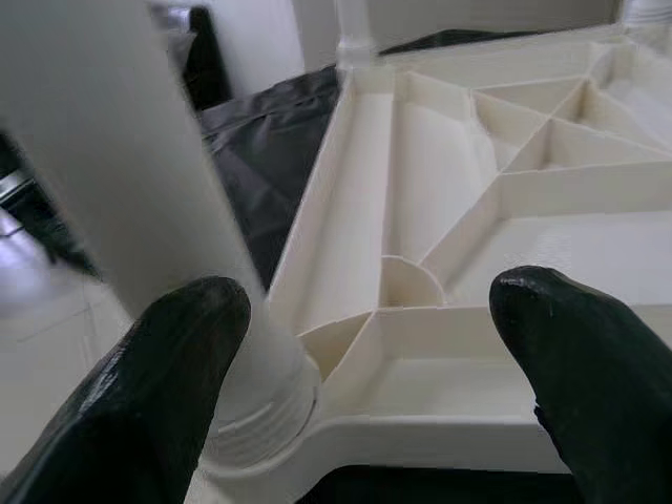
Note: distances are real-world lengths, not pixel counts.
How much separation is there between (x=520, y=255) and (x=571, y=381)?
0.386ft

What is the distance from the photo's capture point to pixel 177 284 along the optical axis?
0.308 feet

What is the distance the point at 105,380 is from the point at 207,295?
2.6 cm

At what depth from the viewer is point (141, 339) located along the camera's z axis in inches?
2.67

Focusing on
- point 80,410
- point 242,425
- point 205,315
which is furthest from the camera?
point 242,425

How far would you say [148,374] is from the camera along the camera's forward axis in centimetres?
6.2

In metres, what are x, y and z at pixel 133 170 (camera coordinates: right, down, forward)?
(-0.039, -0.014, 0.082)

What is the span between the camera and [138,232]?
87mm

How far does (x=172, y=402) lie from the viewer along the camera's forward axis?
6.5cm

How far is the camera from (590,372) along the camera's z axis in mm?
67

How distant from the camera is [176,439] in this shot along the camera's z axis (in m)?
0.066

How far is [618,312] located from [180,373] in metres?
0.073

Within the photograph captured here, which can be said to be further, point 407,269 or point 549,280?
point 407,269

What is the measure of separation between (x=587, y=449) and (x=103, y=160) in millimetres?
99

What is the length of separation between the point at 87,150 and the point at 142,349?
0.129 feet

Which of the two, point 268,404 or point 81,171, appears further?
point 268,404

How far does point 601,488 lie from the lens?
0.220 feet

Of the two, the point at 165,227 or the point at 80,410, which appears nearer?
the point at 80,410

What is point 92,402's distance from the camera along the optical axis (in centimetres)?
5.8

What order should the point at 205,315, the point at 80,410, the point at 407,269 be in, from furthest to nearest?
1. the point at 407,269
2. the point at 205,315
3. the point at 80,410

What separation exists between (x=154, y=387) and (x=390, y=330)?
9.3 cm

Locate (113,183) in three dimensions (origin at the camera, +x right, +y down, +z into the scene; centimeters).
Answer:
(-4.3, -1.2, 8.2)

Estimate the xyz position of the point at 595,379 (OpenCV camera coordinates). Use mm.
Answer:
(41, 21, 66)
